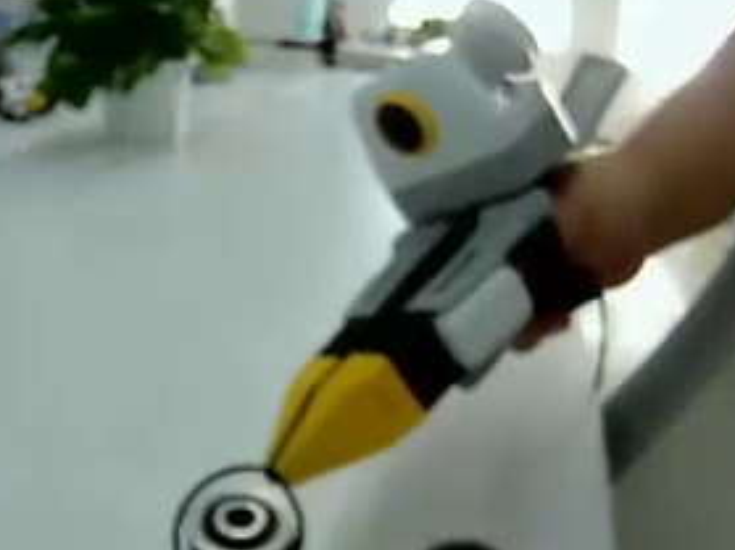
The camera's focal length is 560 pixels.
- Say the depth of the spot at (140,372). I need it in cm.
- Around 30 centimetres.
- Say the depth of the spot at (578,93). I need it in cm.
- Around 108 centimetres.
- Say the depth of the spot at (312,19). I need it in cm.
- Around 210 centimetres.
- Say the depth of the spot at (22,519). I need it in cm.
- Around 20 centimetres.
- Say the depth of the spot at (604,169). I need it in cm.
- Around 23 centimetres.
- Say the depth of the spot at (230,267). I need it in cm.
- Around 44 centimetres.
